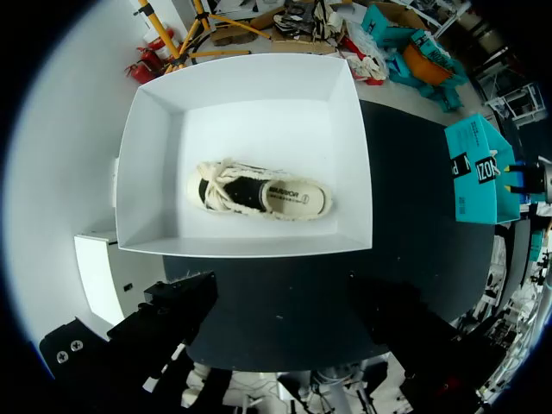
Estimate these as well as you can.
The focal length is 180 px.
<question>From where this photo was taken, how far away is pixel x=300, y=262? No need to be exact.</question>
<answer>Roughly 34 cm from the viewpoint.</answer>
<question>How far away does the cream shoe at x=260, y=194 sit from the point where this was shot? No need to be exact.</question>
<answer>26 cm.</answer>
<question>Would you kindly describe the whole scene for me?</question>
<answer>A cream shoe with a black section and pale laces lies inside a white open box on a dark table. Two black gripper parts reach in from the lower left and lower right, and a teal box sits at the right. The background is a cluttered room with yellow metal legs, red objects near the wall and various boxes.</answer>
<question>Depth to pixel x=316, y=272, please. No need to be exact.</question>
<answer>Roughly 34 cm from the viewpoint.</answer>
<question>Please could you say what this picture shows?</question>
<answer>It shows a wide-angle view of a single laced shoe lying in a white open box on a dark table, with a cluttered room behind it.</answer>
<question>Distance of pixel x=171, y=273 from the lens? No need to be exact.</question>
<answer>That's 34 cm.</answer>
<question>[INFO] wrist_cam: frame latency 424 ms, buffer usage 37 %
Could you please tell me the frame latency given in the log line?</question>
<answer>424 ms</answer>
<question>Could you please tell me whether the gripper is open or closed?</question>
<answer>It is open.</answer>
